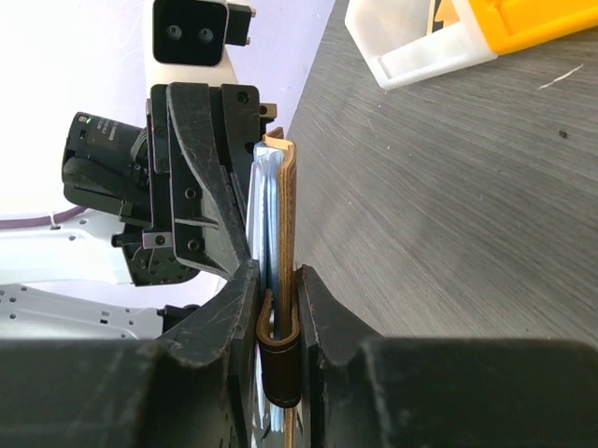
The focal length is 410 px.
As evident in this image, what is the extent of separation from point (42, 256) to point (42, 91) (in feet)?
1.243

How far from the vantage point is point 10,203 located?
2.122 ft

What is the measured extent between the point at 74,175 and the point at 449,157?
0.275 meters

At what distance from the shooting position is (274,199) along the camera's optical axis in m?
0.116

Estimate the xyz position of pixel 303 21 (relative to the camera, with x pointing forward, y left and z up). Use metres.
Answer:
(0.638, -0.006, 0.320)

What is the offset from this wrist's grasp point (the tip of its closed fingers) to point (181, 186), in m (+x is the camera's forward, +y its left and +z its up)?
(0.077, 0.059, 0.039)

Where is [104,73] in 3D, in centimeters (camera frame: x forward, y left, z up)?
(59.7, 29.4, 22.7)

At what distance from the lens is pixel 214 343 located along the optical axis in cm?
7.5

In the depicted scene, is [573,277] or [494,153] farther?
[494,153]

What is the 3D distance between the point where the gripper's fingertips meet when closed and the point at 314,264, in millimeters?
324

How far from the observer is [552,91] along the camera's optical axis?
238 millimetres

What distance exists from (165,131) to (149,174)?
30mm

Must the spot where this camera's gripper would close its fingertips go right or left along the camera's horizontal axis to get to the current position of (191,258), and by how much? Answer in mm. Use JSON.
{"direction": "left", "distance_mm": 52}

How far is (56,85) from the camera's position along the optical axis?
23.10 inches

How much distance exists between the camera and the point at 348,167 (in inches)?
17.44

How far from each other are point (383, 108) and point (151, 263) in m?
0.263

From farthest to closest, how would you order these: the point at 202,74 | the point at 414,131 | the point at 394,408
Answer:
the point at 414,131
the point at 202,74
the point at 394,408

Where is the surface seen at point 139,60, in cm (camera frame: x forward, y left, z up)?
(60.1, 24.1, 24.8)

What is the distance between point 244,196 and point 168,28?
0.374 ft

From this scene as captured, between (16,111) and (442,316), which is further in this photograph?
(16,111)

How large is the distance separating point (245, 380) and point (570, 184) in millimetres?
212

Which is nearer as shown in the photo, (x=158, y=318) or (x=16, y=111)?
(x=158, y=318)

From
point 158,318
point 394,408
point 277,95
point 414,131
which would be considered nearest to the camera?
point 394,408

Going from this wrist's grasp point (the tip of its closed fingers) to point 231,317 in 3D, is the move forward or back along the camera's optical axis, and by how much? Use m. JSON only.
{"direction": "back", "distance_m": 0.059}

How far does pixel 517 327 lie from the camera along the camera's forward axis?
8.98 inches

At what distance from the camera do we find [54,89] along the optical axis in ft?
1.932

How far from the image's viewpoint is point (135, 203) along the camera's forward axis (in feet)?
1.014
